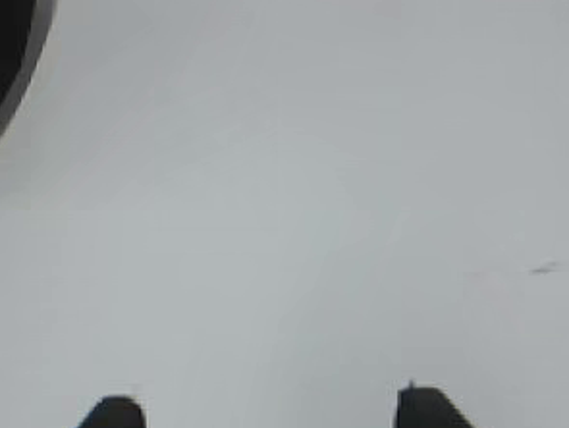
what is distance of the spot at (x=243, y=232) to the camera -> roughly 41.4 centimetres
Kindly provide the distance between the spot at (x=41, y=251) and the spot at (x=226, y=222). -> roughly 8.0 centimetres
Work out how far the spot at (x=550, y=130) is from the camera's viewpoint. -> roughly 45.2 centimetres
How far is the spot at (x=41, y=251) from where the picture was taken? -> roughly 40.6 centimetres
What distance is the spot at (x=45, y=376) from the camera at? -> roughly 37.1 centimetres
